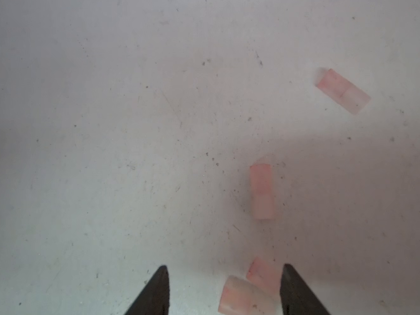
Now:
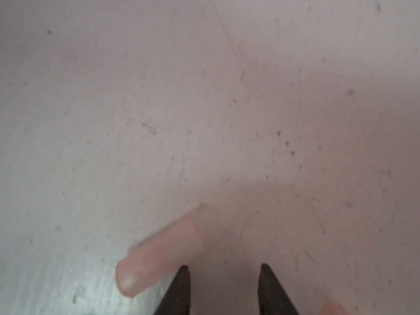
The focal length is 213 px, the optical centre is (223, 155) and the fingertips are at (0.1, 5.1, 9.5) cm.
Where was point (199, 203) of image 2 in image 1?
[163, 206]
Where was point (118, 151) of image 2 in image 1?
[115, 183]
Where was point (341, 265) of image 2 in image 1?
[258, 231]
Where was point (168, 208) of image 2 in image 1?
[145, 212]
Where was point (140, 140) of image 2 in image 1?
[126, 174]
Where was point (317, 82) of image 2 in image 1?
[227, 117]
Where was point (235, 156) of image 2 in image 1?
[182, 173]
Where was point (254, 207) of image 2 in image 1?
[196, 202]
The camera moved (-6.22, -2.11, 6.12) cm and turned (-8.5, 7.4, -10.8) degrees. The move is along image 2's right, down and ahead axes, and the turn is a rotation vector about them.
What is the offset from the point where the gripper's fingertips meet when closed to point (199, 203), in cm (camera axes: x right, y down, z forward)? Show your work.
In image 1: (163, 206)
Lens distortion: small
With the camera's turn undone = (163, 206) rotated by (8.5, -7.4, 10.8) degrees = (128, 160)
Parallax in x = 128 - 199 = -71 px
Pixels from centre = 128 - 223 = -95 px
Depth = (focal length * move right - pixels from centre * move ahead) / parallax = (213 * (-6.22) - (-95) * 6.12) / (-71) = (-1324.86 - (-581.4)) / (-71) = -743.46 / (-71) = 10.5 cm
Right of the camera: about -1.1 cm
Down from the camera: about 2.2 cm
From the fingertips = (right, down, depth) - fingertips = (-1.1, 2.2, 10.5) - (0.1, 5.1, 9.5) = (-1.2, -2.9, 1.0) cm
Between the fingers? no
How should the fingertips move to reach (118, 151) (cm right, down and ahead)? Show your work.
In image 1: (115, 183)
Lens distortion: small
With the camera's turn undone = (115, 183) rotated by (8.5, -7.4, 10.8) degrees = (77, 127)
Parallax in x = 77 - 118 = -41 px
Pixels from centre = 77 - 223 = -146 px
Depth = (focal length * move right - pixels from centre * move ahead) / parallax = (213 * (-6.22) - (-146) * 6.12) / (-41) = (-1324.86 - (-893.52)) / (-41) = -431.34 / (-41) = 10.5 cm
Right of the camera = (x - centre x) * depth / focal length = (118 - 223) * 10.5 / 213 = -5.2 cm
Down from the camera = (y - centre y) * depth / focal length = (151 - 155) * 10.5 / 213 = -0.2 cm
From the fingertips = (right, down, depth) - fingertips = (-5.2, -0.2, 10.5) - (0.1, 5.1, 9.5) = (-5.3, -5.3, 1.0) cm
Between the fingers? no
